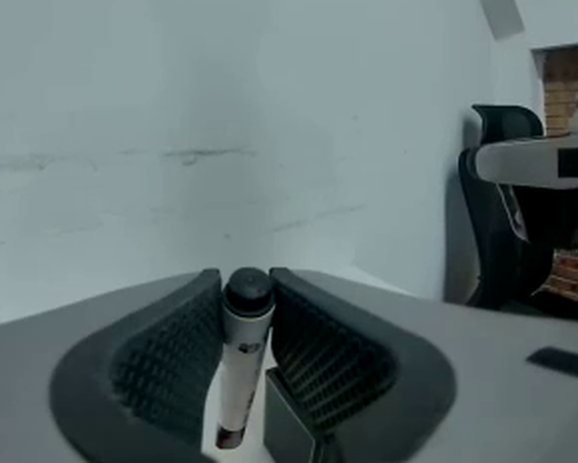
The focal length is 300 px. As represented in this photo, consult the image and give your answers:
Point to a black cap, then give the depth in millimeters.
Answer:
(250, 286), 117 millimeters

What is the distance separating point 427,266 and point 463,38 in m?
0.784

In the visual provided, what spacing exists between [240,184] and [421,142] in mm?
563

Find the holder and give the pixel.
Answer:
(299, 442)

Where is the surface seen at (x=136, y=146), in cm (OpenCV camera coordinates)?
(-21.2, -10.9, 37.3)

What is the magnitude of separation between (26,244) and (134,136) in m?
0.213

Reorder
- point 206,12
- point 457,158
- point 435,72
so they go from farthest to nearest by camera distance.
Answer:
point 457,158 → point 435,72 → point 206,12

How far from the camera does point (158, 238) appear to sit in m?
0.436

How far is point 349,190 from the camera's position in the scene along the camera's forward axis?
0.655 meters

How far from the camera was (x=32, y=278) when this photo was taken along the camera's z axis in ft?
1.126

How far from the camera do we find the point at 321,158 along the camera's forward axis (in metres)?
0.583

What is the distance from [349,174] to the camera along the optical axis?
64.3 centimetres

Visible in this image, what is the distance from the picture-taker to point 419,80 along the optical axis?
731 millimetres

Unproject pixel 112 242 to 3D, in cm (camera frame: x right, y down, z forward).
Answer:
(-24.8, 2.8, 39.6)

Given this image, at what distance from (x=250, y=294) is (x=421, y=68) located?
857 mm

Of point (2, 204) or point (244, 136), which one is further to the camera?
point (244, 136)

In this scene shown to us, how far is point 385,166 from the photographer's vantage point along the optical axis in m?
0.714

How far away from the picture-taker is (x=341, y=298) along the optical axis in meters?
0.108

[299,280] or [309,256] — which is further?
[309,256]
